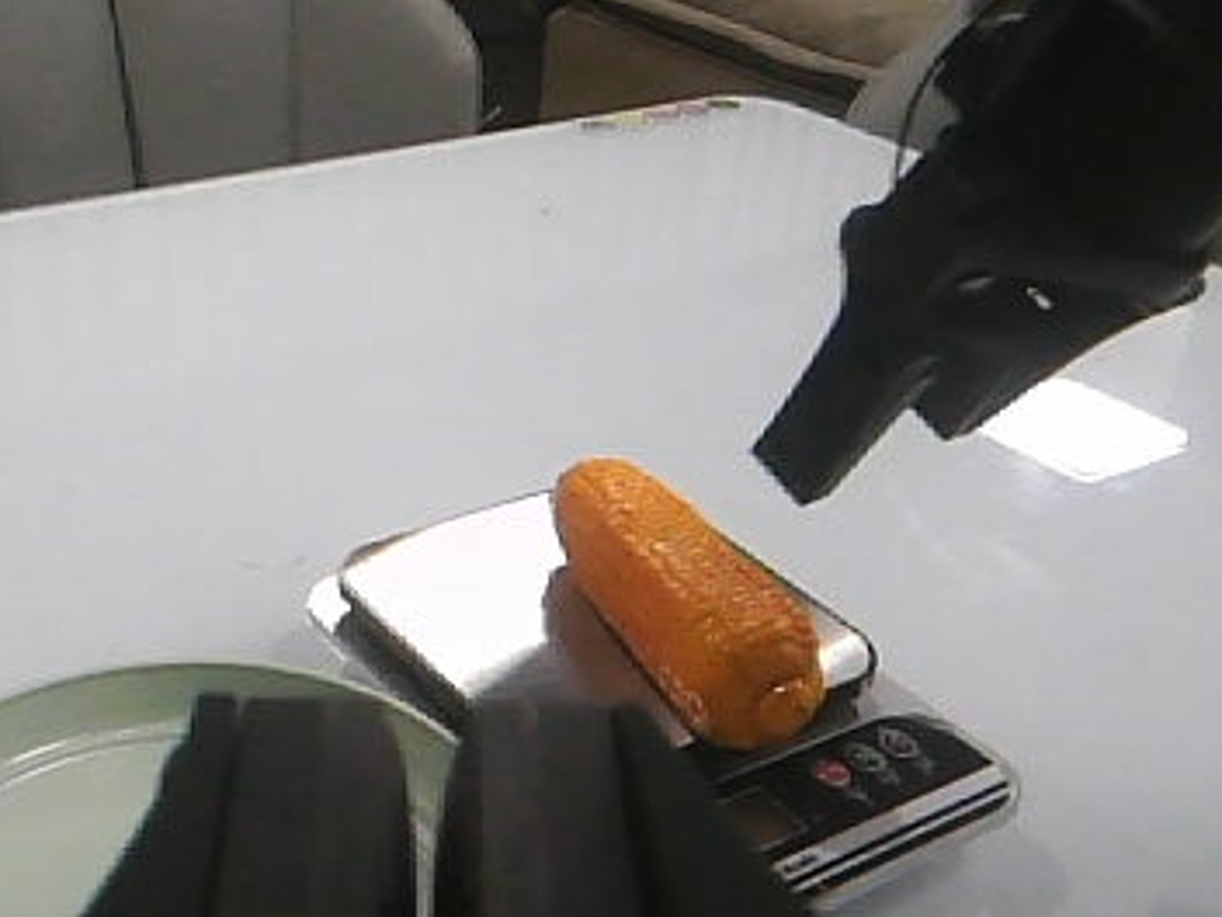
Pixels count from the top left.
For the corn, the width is 4.4 cm.
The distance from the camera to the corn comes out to 49.4 cm.
